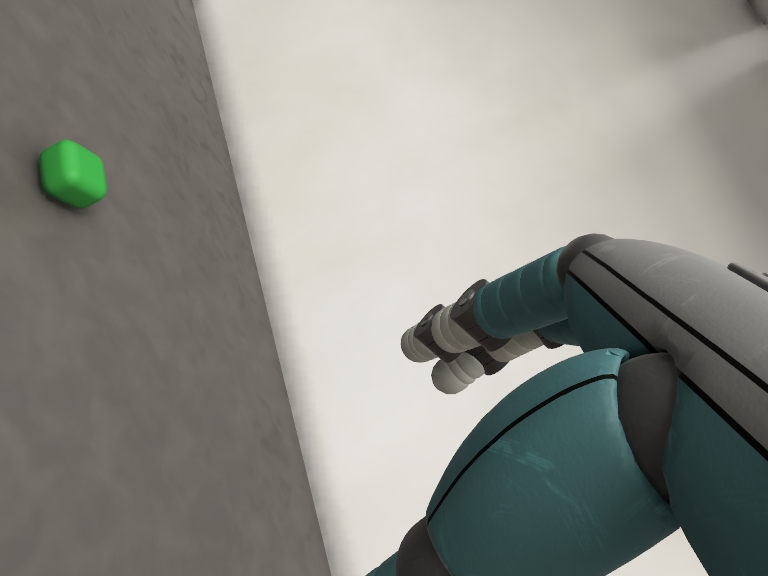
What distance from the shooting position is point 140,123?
0.76 meters

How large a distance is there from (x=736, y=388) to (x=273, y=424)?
0.75 m

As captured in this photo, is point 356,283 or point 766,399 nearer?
point 766,399

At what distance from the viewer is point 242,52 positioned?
1072 millimetres

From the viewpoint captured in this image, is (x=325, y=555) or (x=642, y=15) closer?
(x=325, y=555)

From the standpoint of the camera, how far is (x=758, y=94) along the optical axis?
773 millimetres

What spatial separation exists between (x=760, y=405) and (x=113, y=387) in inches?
21.58

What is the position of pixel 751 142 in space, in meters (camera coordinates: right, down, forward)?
(0.457, -0.181, 0.760)

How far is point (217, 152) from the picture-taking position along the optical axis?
0.95 metres

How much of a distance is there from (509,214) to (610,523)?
0.79m

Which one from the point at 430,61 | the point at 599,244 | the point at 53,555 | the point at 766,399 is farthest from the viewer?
the point at 430,61

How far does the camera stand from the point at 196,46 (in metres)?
1.04

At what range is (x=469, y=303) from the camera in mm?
149

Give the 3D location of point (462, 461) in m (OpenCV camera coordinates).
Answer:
(0.011, 0.024, 0.085)

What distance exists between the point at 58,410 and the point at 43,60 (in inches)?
14.61

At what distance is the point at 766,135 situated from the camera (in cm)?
75.7

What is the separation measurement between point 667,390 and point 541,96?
2.841 feet

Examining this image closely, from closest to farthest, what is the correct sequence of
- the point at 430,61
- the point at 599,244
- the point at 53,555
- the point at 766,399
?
the point at 766,399
the point at 599,244
the point at 53,555
the point at 430,61

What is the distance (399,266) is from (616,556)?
0.80m

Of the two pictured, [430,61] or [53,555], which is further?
[430,61]

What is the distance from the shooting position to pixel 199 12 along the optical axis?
113.2 cm

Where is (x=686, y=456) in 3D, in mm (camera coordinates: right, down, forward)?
(32, 18, 64)

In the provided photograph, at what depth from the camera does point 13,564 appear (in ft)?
1.26
